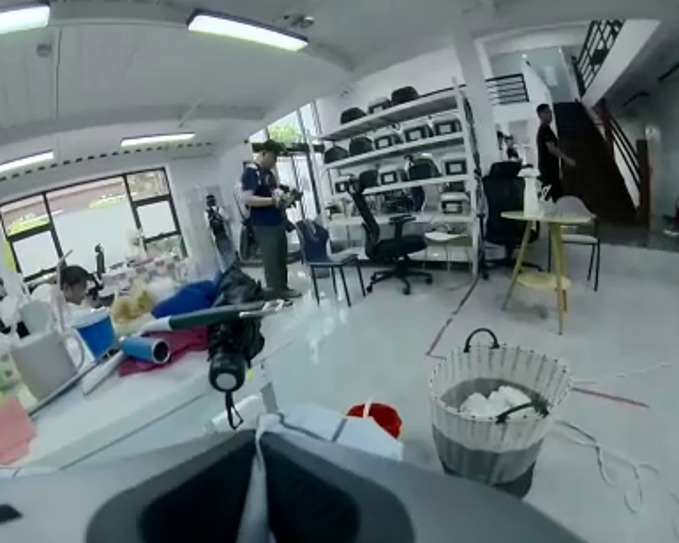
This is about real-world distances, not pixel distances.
**Question:** What's the straight distance from the spot at (235, 388) over to the spot at (397, 143)? Reply in plain English.
**Answer:** The segment joining the spot at (235, 388) and the spot at (397, 143) has a length of 11.6 ft.

**Question:** What's the straight distance from the spot at (94, 92) over to the spot at (268, 120)? Reply in plain English.
**Answer:** The segment joining the spot at (94, 92) and the spot at (268, 120) has a length of 10.1 ft.

**Question:** What's the straight distance from the spot at (201, 103) over to the spot at (475, 231)? Reply in plain English.
**Answer:** The segment joining the spot at (201, 103) and the spot at (475, 231) has a length of 13.6 ft.

**Question:** When you look at this picture and think about how far things are from the camera, which would you say is nearer, the spot at (235, 388) or the spot at (268, 120)? Reply in plain English.
**Answer:** Of the spot at (235, 388) and the spot at (268, 120), the one in front from the camera's view is the spot at (235, 388).

